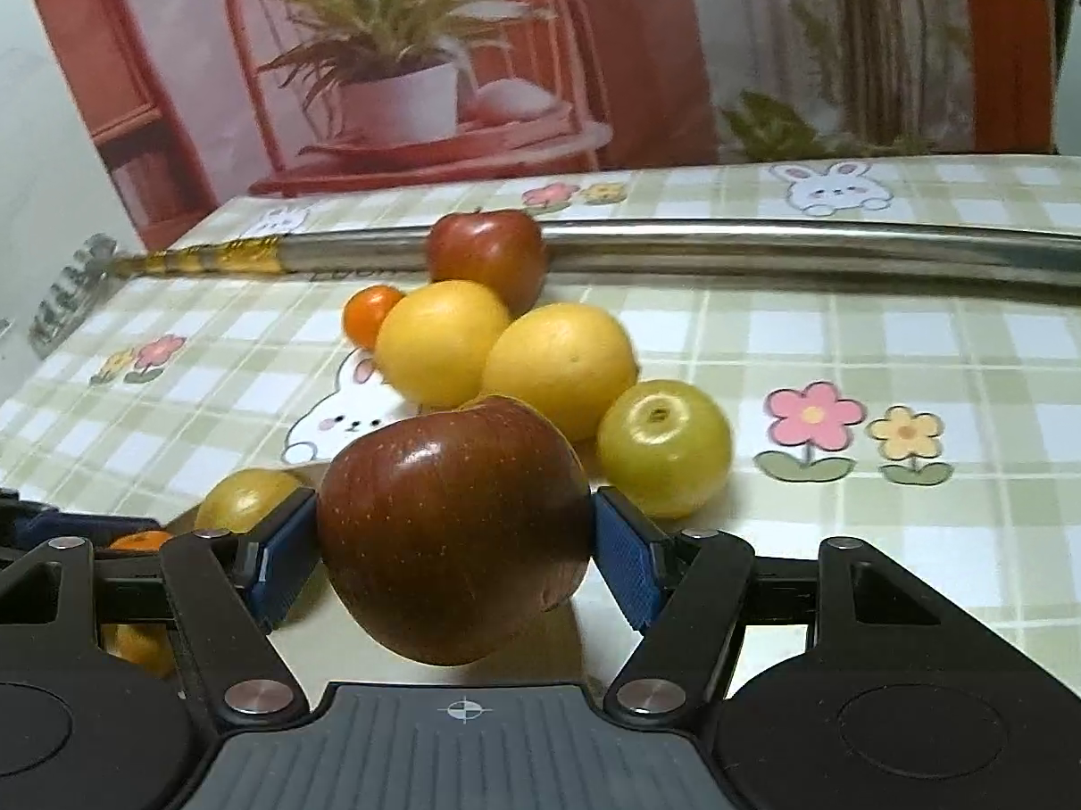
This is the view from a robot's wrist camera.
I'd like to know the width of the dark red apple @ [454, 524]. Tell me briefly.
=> I'd estimate 56 mm.
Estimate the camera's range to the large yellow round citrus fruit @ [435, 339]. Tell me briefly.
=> I'd say 282 mm.
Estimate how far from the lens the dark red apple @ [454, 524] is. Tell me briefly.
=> Looks like 119 mm.
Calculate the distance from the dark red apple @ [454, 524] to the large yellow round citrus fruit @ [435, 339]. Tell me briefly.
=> Roughly 168 mm.
